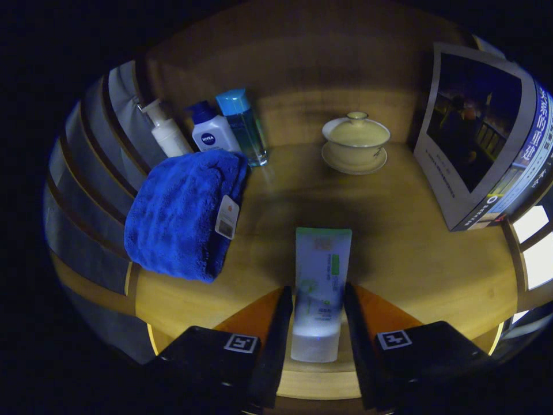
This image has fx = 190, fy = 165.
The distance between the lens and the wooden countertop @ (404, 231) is 19.1 cm.
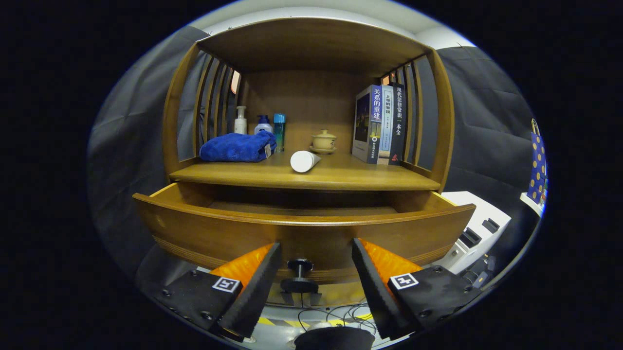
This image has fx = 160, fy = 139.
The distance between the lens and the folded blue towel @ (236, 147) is 33.7 cm.
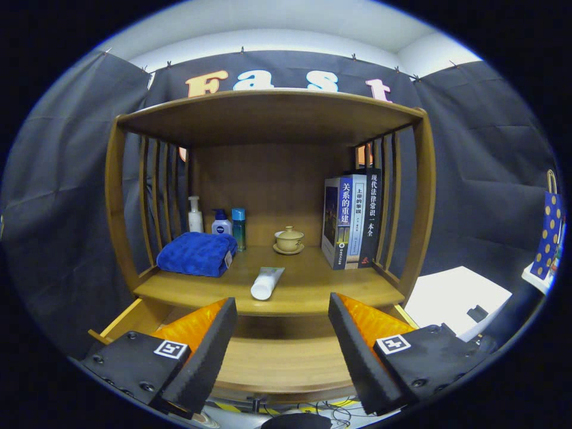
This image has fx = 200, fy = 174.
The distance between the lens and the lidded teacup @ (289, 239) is 61.7 cm.
